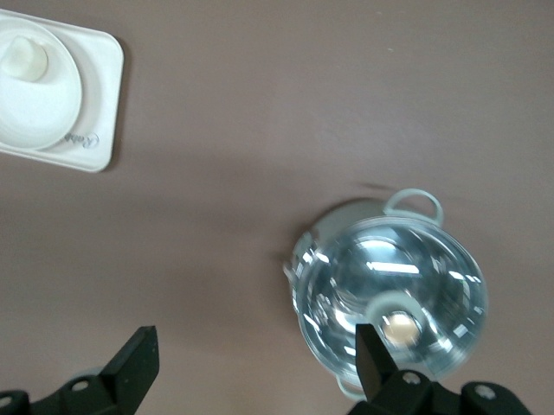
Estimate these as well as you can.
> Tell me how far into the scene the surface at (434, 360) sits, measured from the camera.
17.4 inches
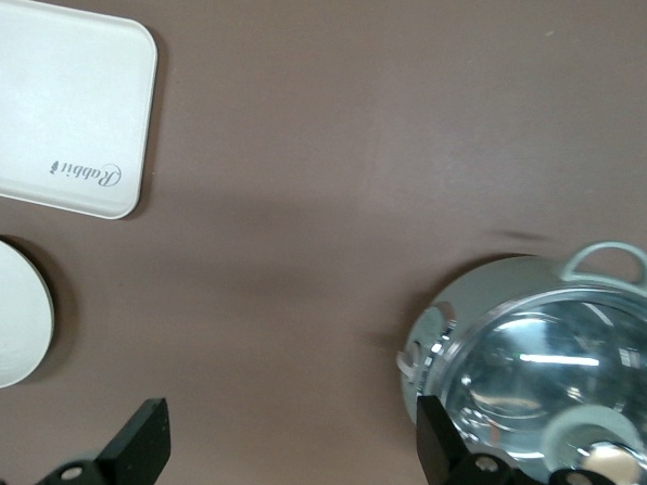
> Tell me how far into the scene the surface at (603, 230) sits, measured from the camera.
17.7 inches
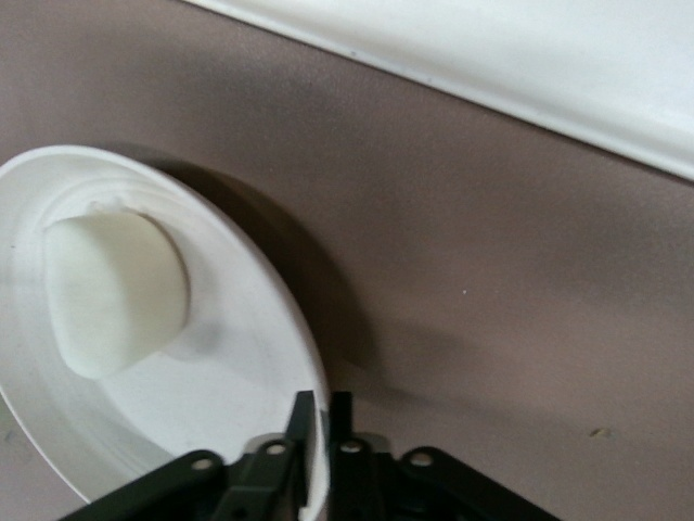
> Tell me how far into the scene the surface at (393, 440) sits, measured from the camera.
6.8 inches
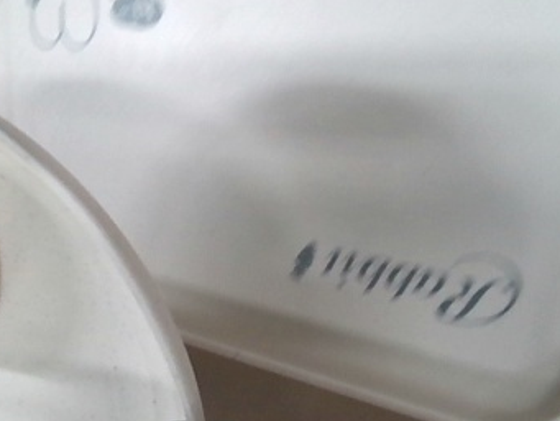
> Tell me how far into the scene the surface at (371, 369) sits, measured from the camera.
10.1 inches
